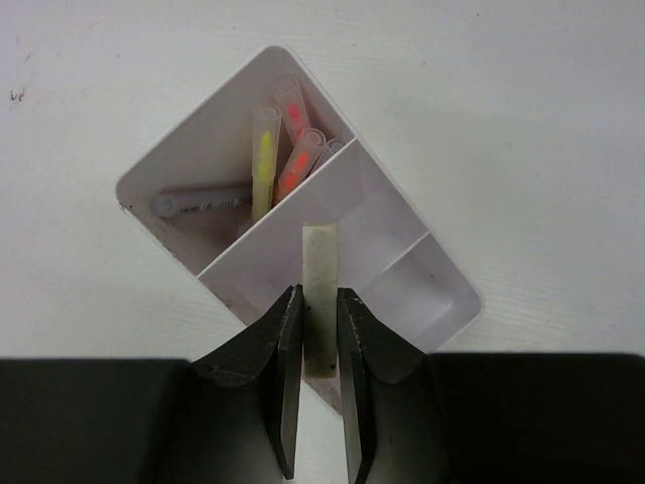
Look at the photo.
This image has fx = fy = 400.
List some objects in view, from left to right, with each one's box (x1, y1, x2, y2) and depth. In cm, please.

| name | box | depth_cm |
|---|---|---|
| white divided tray | [117, 46, 483, 352] | 26.8 |
| clear plastic tube | [150, 187, 252, 218] | 18.4 |
| clear plastic tube | [252, 104, 281, 223] | 18.4 |
| clear plastic tube | [270, 75, 310, 146] | 17.8 |
| clear plastic tube | [275, 128, 326, 203] | 19.7 |
| clear plastic tube | [311, 138, 345, 173] | 19.0 |

